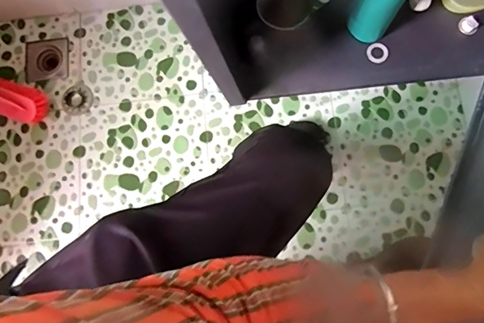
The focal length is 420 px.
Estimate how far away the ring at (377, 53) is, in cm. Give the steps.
Endpoints: (365, 53), (389, 53)
True span ≈ 3.9 cm
Span in pixels = 389 − 365 = 24 px
Depth = focal length × true span / span in pixels = 420 × 3.9 / 24 = 68.2 cm
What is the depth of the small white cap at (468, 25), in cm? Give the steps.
Endpoints: (460, 32), (476, 19)
True span ≈ 3.4 cm
Span in pixels = √((476 − 460)² + (32 − 19)²) = 21 px
Depth = focal length × true span / span in pixels = 420 × 3.4 / 21 = 68.0 cm
